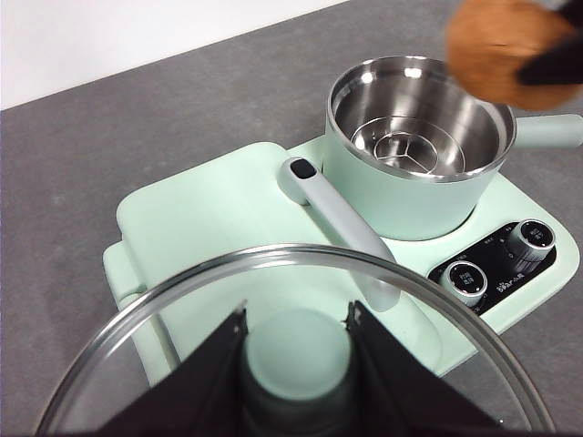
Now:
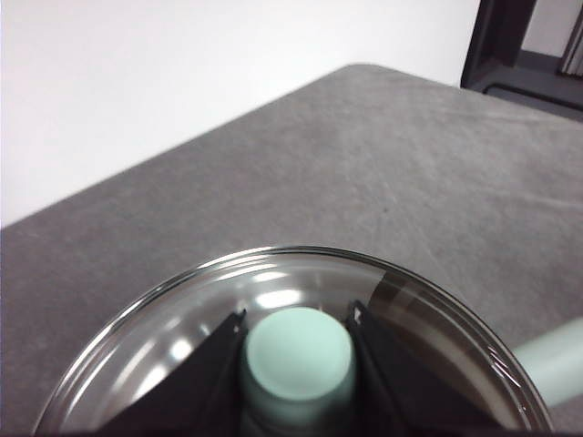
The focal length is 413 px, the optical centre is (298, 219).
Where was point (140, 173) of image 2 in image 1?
[306, 21]
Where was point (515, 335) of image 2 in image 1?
[543, 160]
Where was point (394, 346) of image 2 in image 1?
on the gripper
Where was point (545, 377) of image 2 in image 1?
[534, 130]
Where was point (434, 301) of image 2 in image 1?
moved
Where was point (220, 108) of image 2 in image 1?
out of view
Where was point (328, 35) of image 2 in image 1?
out of view
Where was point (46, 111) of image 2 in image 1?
out of view
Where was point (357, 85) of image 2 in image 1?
out of view
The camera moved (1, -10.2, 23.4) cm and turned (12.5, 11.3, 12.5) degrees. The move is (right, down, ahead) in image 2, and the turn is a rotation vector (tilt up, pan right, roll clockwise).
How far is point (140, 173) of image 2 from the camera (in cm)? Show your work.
Match in image 1: (306, 21)
Lens distortion: small
Corrected for the turn = (306, 21) rotated by (-12.5, -11.3, -12.5) degrees = (195, 130)
Parallax in x = 195 - 140 = 55 px
Pixels from centre = 195 - 298 = -103 px
Depth = (focal length * move right - pixels from centre * move ahead) / parallax = (413 * 1 - (-103) * 23.4) / 55 = (413 - (-2410.2)) / 55 = 2823.2 / 55 = 51.3 cm
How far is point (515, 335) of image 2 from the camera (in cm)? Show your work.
Match in image 1: (543, 160)
Lens distortion: small
Corrected for the turn = (543, 160) rotated by (-12.5, -11.3, -12.5) degrees = (433, 213)
Parallax in y = 213 - 335 = -122 px
Pixels from centre = 213 - 219 = -6 px
Depth = (focal length * move down - pixels from centre * move ahead) / parallax = (413 * (-10.2) - (-6) * 23.4) / (-122) = (-4212.6 - (-140.4)) / (-122) = -4072.2 / (-122) = 33.4 cm
